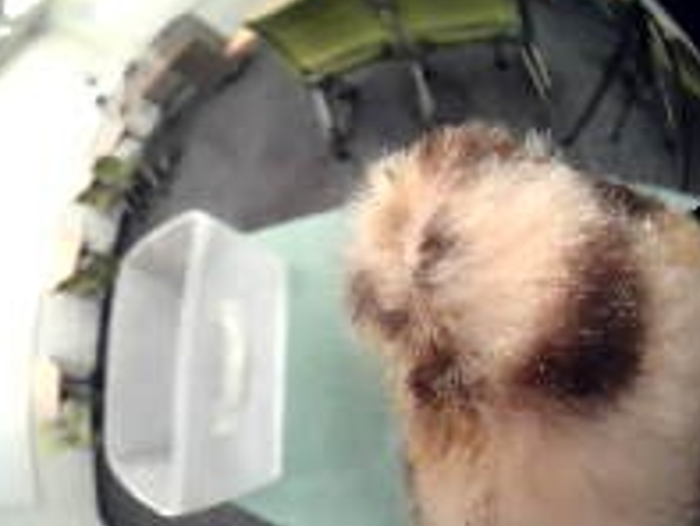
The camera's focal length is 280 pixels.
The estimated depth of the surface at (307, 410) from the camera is thirty-one centimetres.
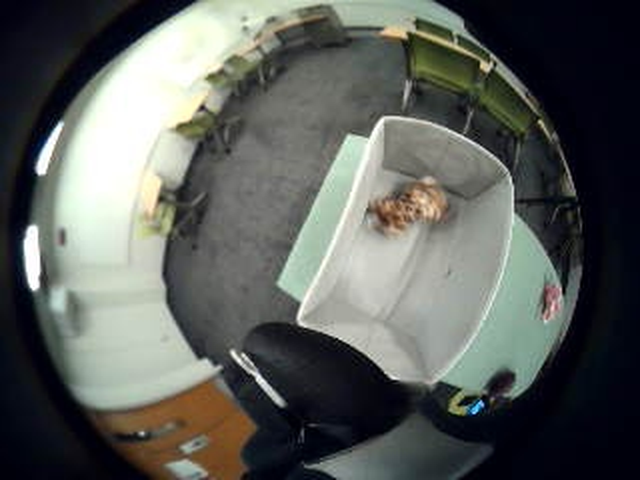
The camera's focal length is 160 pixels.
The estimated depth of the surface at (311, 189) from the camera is one hundred twenty-four centimetres.
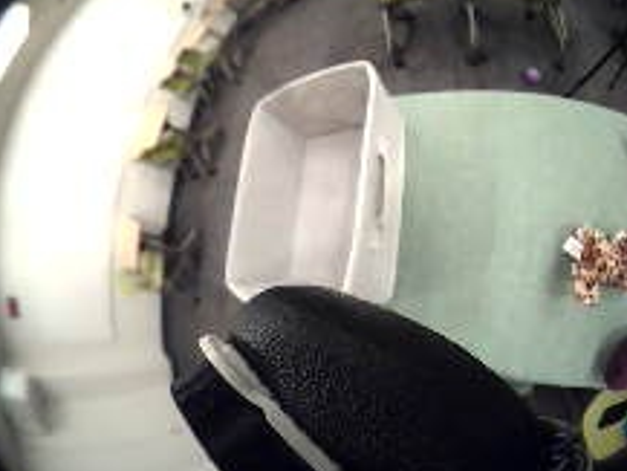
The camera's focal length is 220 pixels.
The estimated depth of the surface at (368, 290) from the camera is twenty-nine centimetres.
